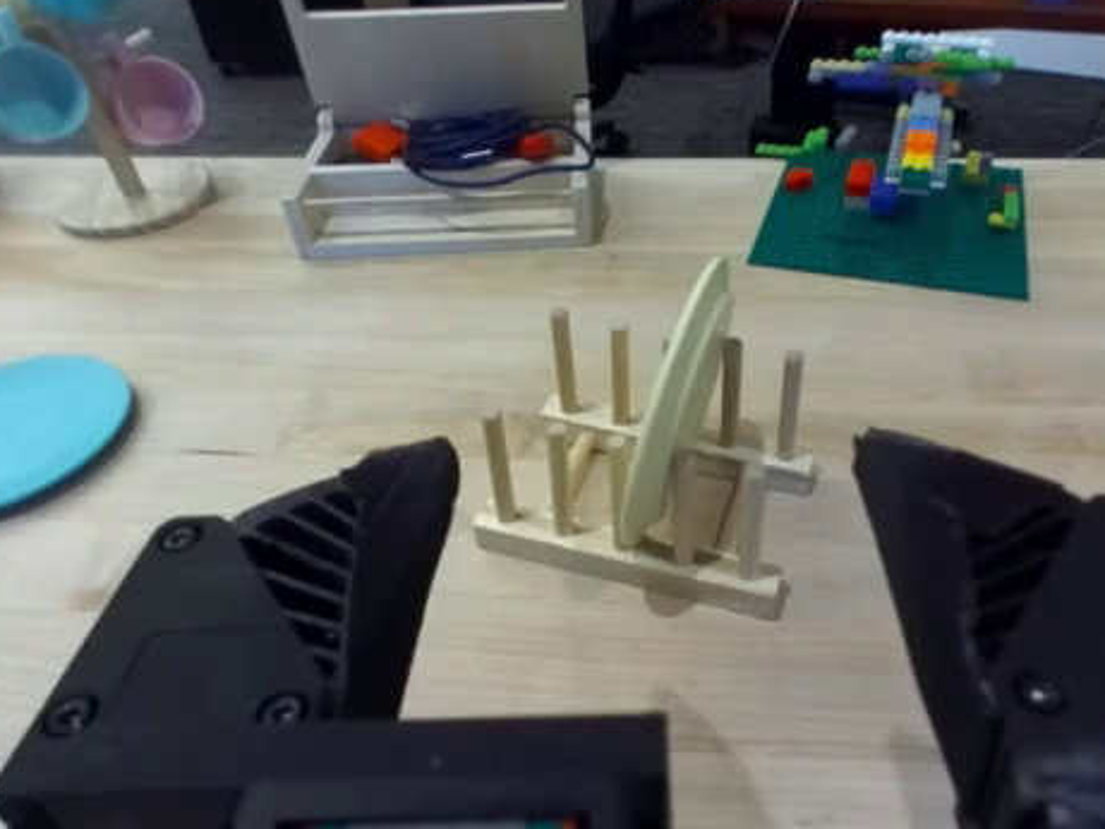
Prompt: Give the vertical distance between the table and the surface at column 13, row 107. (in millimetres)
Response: 91 mm

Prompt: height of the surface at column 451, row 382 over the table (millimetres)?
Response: 0 mm

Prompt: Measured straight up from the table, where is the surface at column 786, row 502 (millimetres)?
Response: 0 mm

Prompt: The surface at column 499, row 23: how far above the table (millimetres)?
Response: 110 mm

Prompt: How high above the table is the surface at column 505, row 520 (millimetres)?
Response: 16 mm

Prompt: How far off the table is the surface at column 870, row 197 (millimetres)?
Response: 17 mm

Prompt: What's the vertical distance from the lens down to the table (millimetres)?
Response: 285 mm

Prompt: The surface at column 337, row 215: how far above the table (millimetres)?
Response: 17 mm

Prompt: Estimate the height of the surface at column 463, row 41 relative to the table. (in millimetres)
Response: 100 mm

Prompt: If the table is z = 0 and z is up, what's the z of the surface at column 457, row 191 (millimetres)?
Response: 33 mm

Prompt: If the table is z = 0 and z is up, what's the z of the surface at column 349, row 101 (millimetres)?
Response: 61 mm

